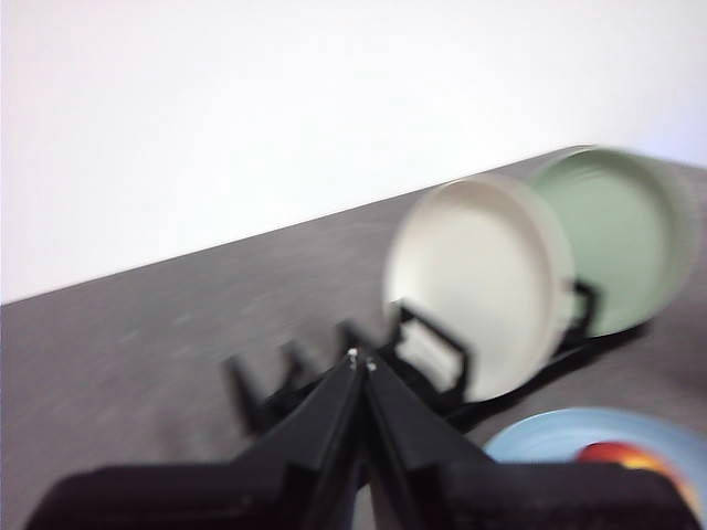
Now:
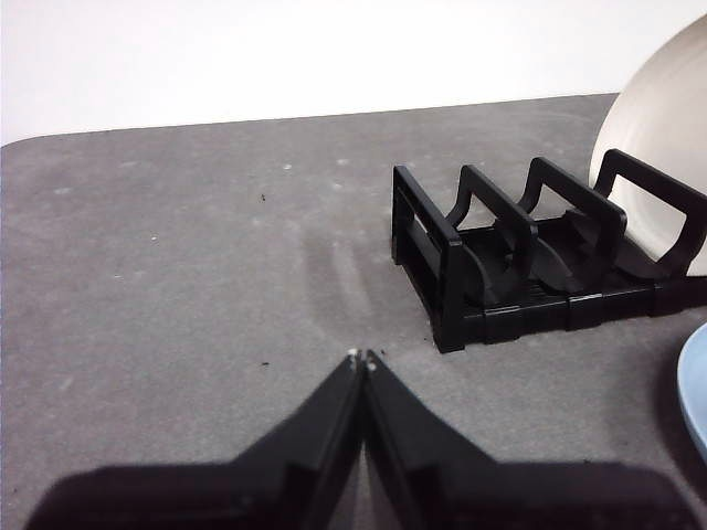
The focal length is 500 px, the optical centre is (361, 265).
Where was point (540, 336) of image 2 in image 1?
[365, 488]
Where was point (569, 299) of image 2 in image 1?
hidden
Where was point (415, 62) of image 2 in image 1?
[238, 198]
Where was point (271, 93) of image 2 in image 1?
[99, 251]
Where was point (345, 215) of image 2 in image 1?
[190, 389]
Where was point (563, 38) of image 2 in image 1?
[361, 158]
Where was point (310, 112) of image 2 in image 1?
[145, 259]
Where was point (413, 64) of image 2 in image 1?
[236, 201]
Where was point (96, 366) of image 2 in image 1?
out of view
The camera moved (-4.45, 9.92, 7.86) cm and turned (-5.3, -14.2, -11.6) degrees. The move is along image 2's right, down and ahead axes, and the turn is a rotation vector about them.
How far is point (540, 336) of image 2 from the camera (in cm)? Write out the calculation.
Same point in image 1: (365, 488)
Lens distortion: small
Without the rotation = (365, 488) rotated by (5.3, 14.2, 11.6) degrees = (448, 448)
Shift in y = 448 - 336 = 112 px
Pixels from centre = 448 - 265 = 183 px
Depth = (focal length * move down - pixels from centre * move ahead) / shift = (500 * 9.92 - 183 * 7.86) / 112 = (4960 - 1438.38) / 112 = 3521.62 / 112 = 31.4 cm
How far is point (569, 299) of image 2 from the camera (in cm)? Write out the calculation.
Same point in image 1: hidden, so can't triangulate
Depth by eye ~ 31.6 cm
